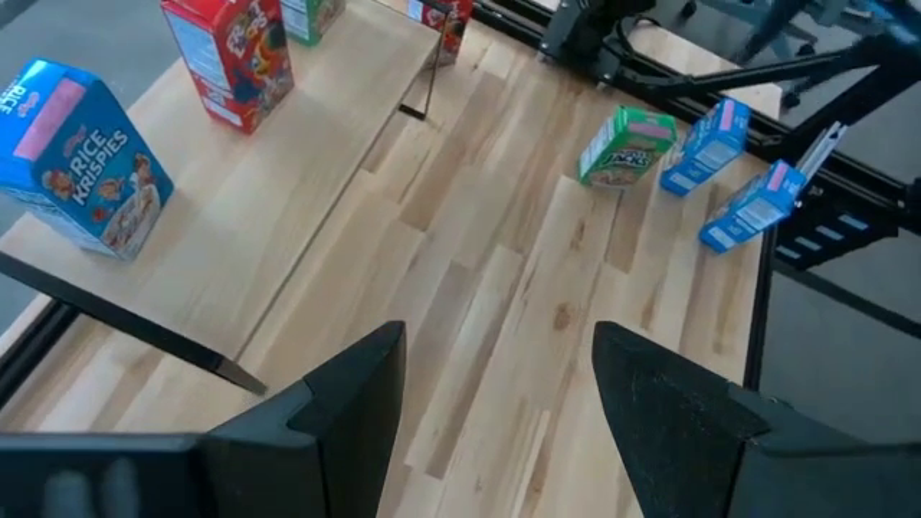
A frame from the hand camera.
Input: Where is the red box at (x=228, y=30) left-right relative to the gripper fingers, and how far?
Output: Around 17.6 cm to the left.
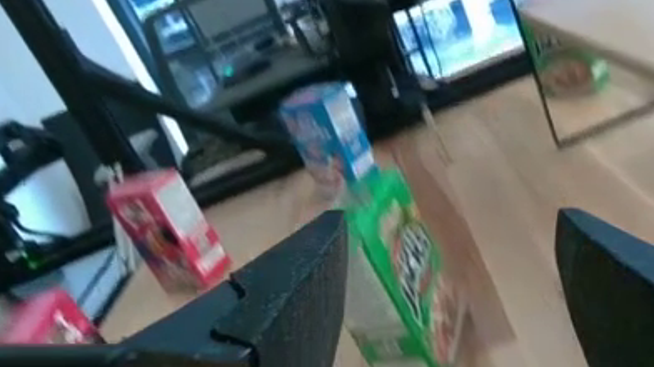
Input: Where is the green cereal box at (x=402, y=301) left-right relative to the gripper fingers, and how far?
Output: Around 1.3 cm to the left.
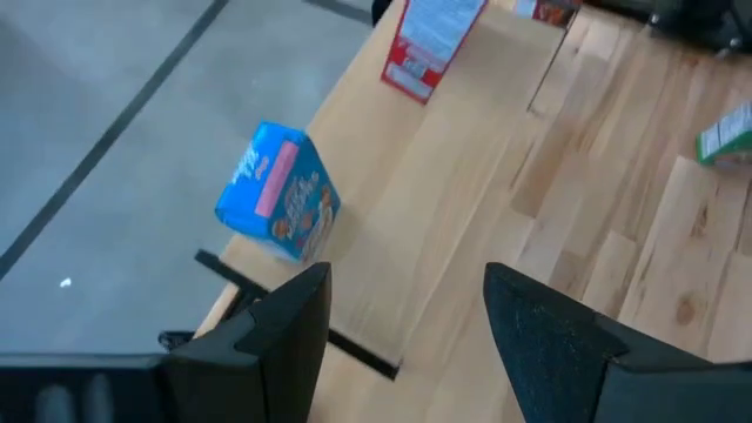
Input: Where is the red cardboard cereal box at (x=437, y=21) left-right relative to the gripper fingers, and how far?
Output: Around 2.5 cm to the right.
